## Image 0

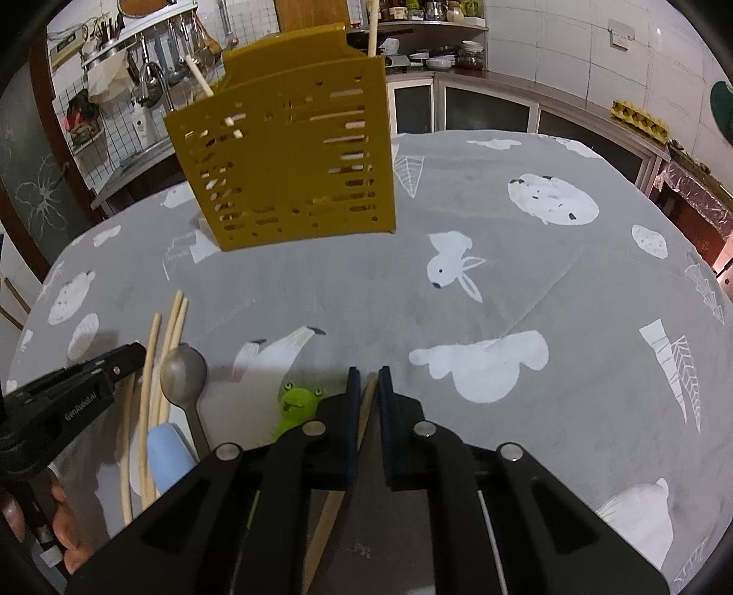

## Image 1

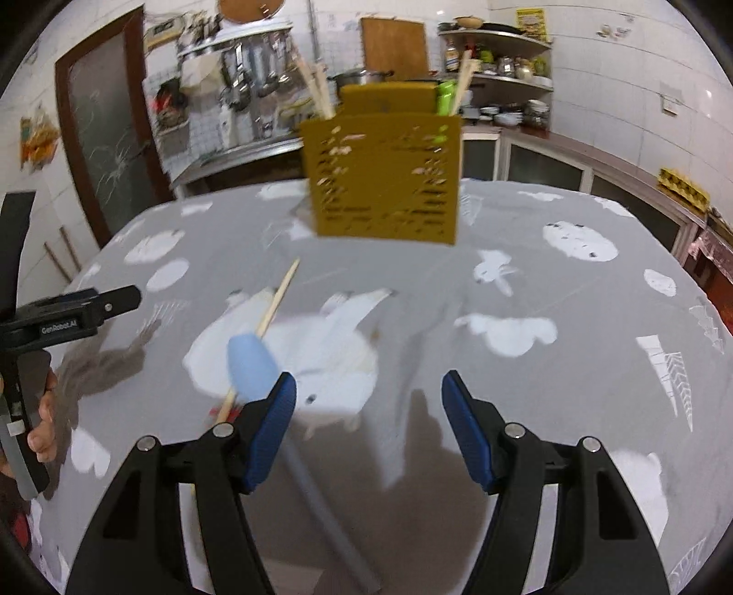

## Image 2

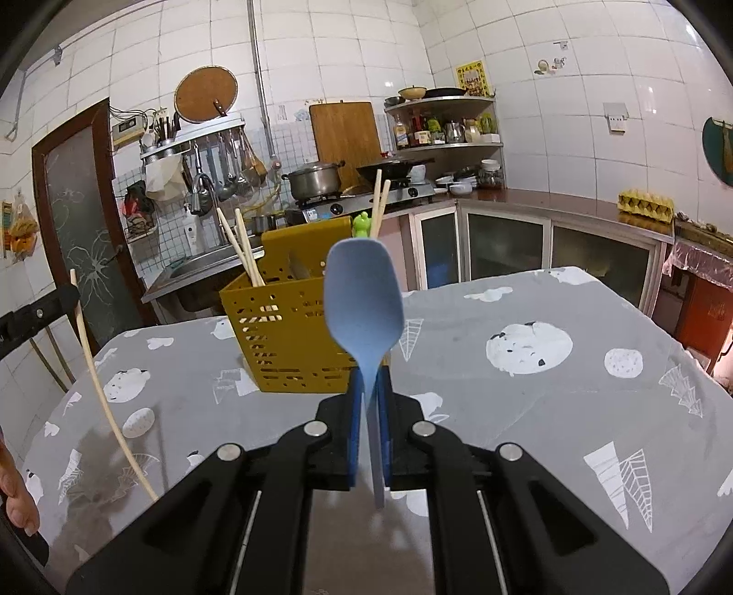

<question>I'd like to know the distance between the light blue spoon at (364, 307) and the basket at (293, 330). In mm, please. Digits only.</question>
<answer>171</answer>
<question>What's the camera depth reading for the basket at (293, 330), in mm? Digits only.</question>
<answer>261</answer>
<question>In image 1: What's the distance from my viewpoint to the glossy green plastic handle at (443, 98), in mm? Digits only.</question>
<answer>234</answer>
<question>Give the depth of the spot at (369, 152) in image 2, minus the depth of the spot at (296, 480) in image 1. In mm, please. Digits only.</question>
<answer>1525</answer>
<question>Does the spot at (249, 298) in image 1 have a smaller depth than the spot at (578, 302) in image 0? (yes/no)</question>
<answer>No.</answer>
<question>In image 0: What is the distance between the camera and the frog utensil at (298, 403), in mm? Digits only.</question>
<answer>122</answer>
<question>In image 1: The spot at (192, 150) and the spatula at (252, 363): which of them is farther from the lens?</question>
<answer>spot at (192, 150)</answer>
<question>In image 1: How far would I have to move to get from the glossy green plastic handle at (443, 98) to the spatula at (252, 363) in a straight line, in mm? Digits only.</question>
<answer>304</answer>
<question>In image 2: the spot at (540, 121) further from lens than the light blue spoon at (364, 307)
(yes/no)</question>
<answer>Yes.</answer>
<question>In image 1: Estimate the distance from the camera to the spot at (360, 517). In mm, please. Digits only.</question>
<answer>105</answer>
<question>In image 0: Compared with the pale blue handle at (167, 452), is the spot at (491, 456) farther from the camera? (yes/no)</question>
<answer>No.</answer>
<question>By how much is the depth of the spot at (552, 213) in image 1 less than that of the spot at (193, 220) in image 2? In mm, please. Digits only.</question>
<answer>910</answer>
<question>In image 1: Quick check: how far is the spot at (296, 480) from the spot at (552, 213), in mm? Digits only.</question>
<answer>415</answer>
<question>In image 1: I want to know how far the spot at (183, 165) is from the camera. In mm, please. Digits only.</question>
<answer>1176</answer>
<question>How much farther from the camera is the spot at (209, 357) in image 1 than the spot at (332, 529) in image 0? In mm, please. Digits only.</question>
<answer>92</answer>
